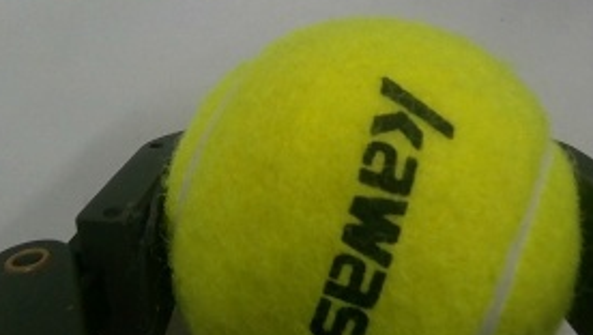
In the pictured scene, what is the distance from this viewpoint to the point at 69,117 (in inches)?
4.57

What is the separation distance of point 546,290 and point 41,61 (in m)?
0.124

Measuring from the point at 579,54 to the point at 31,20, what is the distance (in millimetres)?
171

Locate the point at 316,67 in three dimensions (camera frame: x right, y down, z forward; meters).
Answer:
(0.002, -0.011, 0.049)

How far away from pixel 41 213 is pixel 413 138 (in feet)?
0.305

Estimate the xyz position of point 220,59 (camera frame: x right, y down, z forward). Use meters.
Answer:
(-0.021, -0.030, 0.130)

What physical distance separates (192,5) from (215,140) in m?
0.099

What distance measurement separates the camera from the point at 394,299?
43mm

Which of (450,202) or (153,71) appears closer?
(450,202)

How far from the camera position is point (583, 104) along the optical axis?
14.7 cm

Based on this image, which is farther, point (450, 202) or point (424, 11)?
point (424, 11)

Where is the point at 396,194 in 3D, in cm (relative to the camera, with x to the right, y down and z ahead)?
(0.9, 0.2, 4.3)

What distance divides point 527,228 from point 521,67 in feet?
0.397

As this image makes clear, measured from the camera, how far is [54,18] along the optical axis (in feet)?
0.416

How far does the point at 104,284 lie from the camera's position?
7.1 centimetres

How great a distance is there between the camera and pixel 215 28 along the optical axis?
13.4cm

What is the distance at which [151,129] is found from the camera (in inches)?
4.67

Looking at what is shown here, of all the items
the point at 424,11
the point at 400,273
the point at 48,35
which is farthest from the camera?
the point at 424,11

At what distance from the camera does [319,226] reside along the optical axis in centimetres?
4.3

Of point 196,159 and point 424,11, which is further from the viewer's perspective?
point 424,11

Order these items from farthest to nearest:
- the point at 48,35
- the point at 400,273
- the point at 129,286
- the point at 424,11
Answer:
the point at 424,11 → the point at 48,35 → the point at 129,286 → the point at 400,273

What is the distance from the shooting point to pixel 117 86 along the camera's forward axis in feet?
0.399
